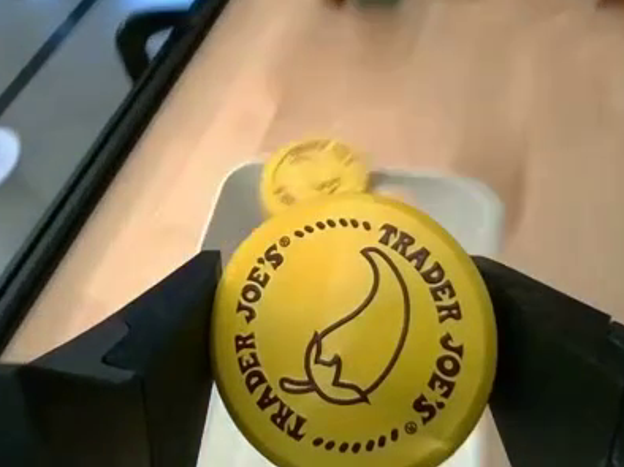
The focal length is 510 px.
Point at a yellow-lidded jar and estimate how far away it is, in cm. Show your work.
Pixel: (355, 322)
Edges: (213, 330), (493, 330)
Apparent size = 493 − 213 = 280 px
True size ≈ 4.4 cm
Depth = focal length × true size / apparent size = 510 × 4.4 / 280 = 8.0 cm
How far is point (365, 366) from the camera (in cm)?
7.9
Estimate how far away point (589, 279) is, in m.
0.297
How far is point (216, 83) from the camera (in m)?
0.442
